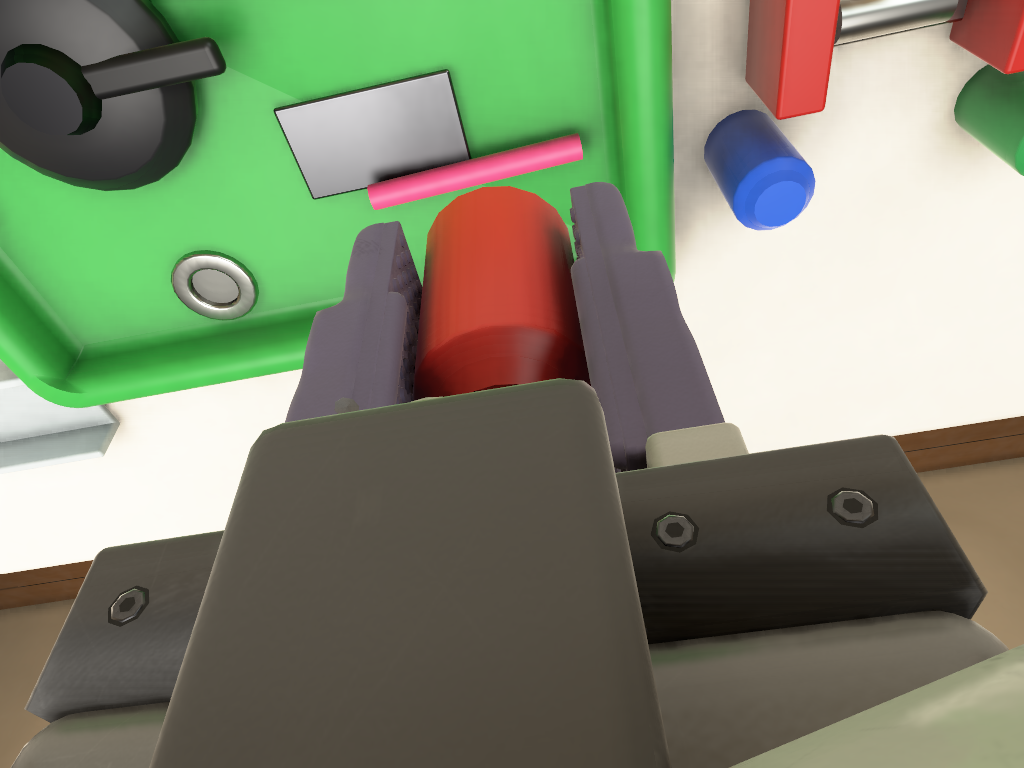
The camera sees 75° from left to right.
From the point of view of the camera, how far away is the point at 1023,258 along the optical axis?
1.266 ft

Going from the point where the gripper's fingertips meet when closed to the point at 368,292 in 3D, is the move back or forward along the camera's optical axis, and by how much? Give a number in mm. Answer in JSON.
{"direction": "back", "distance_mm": 27}

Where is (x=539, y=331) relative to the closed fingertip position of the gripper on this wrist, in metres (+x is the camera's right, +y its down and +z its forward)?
(0.009, 0.021, -0.038)

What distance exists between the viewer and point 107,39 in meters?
0.253

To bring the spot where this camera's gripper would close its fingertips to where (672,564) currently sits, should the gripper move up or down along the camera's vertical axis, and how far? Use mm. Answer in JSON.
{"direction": "down", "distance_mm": 48}

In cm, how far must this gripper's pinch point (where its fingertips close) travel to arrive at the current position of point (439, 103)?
16.8

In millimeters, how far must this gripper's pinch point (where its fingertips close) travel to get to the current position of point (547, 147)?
167

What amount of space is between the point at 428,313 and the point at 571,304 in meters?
0.028

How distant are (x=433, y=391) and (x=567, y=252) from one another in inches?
1.89

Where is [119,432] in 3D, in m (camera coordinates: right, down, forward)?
(-0.265, 0.033, 0.448)

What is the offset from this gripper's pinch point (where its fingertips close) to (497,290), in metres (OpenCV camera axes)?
(0.001, 0.013, -0.032)

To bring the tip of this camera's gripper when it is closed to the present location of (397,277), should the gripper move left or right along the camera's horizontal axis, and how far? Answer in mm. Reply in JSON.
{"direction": "left", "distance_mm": 20}

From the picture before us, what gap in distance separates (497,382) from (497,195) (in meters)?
0.054

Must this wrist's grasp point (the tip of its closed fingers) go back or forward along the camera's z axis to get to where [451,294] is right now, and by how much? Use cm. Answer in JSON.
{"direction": "back", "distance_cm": 2.8}

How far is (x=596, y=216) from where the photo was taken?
132 mm

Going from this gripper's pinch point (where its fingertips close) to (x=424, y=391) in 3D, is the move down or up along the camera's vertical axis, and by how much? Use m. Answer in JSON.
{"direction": "down", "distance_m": 0.031}

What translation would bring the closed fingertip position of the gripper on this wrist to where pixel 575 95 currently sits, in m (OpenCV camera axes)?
(0.032, -0.099, 0.141)

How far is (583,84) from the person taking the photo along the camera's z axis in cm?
29.3

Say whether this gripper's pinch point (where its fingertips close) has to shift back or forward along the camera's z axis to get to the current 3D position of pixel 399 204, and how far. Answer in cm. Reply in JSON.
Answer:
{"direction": "forward", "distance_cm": 15.9}

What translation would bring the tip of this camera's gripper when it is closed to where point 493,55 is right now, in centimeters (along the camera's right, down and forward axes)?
(-0.4, -11.0, 12.7)
